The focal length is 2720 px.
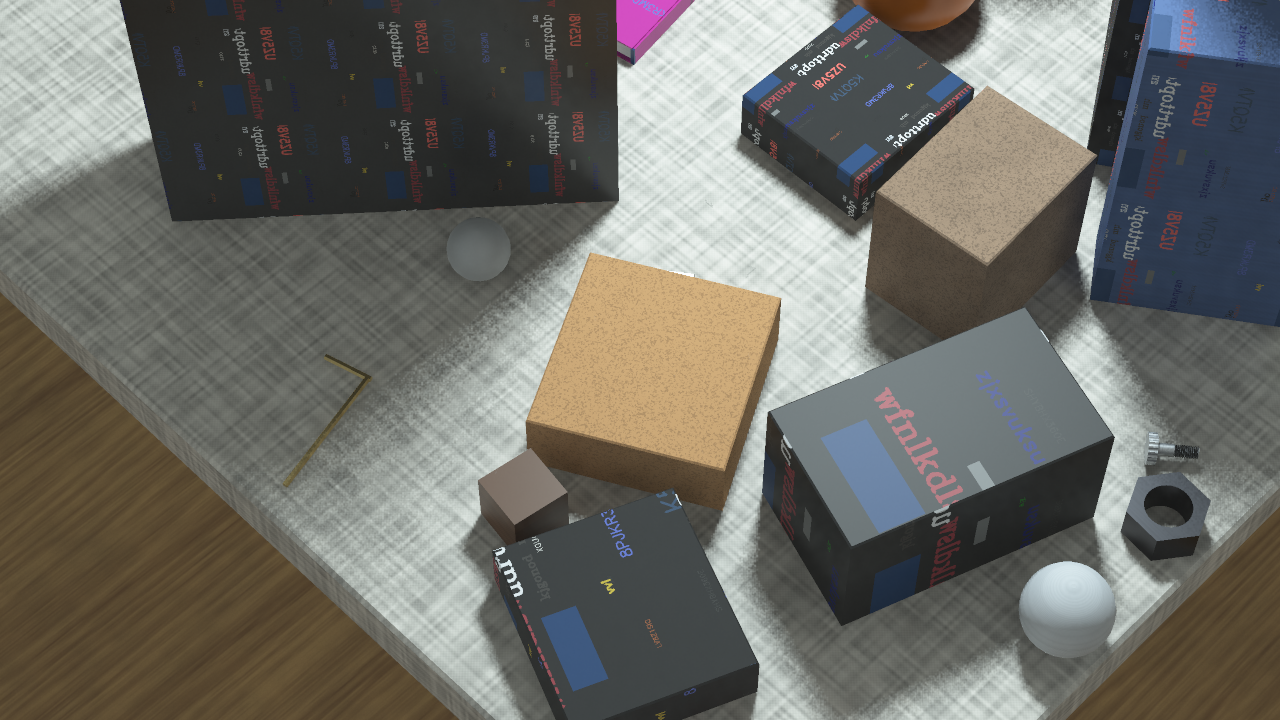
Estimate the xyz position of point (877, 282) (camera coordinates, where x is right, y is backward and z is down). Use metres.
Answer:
(0.108, -1.232, -0.035)

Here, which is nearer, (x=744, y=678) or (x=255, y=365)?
(x=744, y=678)

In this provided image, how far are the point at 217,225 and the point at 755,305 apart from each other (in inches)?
10.19

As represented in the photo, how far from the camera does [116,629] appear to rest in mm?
1896

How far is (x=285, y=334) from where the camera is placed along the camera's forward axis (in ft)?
4.031

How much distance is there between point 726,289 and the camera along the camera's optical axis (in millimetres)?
1201

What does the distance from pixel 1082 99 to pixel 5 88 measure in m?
0.518

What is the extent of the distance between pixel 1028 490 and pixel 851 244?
183 millimetres

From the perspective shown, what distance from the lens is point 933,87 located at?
1.271 metres

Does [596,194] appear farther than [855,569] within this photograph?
Yes

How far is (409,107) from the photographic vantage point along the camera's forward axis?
3.954 ft

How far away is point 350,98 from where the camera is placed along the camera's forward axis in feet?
3.930

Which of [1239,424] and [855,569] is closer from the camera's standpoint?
[855,569]

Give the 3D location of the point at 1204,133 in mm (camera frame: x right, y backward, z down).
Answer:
(234, -1130, -94)

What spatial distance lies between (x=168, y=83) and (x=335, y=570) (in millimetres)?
224

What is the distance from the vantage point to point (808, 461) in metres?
1.113

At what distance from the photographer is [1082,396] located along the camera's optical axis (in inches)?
44.52
